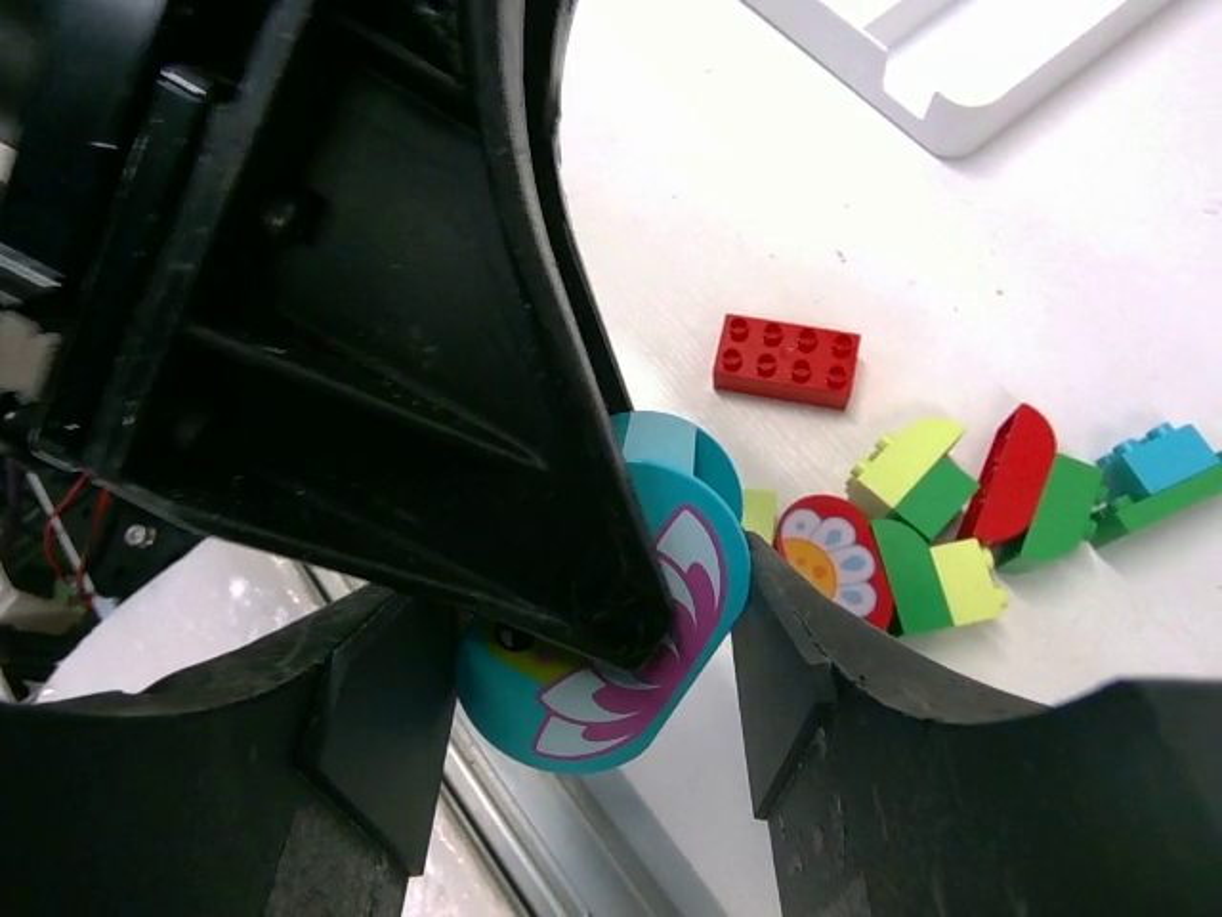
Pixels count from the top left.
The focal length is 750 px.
Q1. Would it be false to say the teal-blue lego at pixel (1148, 467) is to the right of the red lego at pixel (778, 362) from the camera's view?
A1. no

Q2. If a reach ended at the red lego at pixel (778, 362) instead of the teal-blue lego at pixel (1148, 467), which way must the arm go to fix it, left or right?
A2. right

